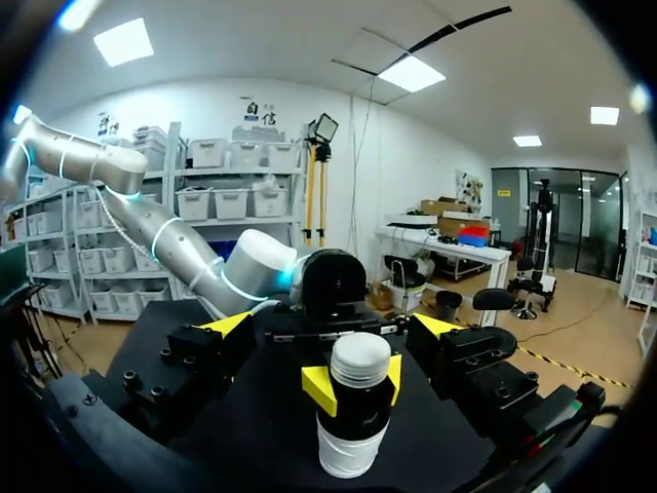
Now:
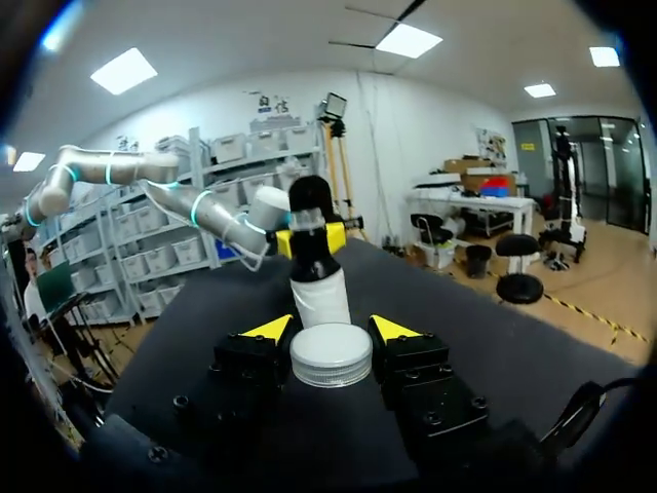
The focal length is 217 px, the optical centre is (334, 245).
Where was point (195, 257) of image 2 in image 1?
[153, 265]
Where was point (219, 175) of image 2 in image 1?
[191, 179]
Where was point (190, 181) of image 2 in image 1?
[160, 181]
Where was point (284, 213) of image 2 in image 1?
[274, 273]
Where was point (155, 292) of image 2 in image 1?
[109, 293]
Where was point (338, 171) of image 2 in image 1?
[316, 197]
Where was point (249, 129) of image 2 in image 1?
[232, 136]
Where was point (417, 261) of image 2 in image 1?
[383, 300]
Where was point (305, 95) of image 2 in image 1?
[294, 110]
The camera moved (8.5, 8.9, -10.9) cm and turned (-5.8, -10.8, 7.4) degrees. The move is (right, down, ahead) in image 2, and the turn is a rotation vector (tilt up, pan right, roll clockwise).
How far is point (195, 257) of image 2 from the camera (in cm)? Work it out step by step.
In image 1: (153, 265)
Lens distortion: too large to triangulate
Depth ≈ 173.1 cm
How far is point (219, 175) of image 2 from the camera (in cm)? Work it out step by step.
In image 1: (191, 179)
Lens distortion: too large to triangulate
Depth ≈ 181.8 cm
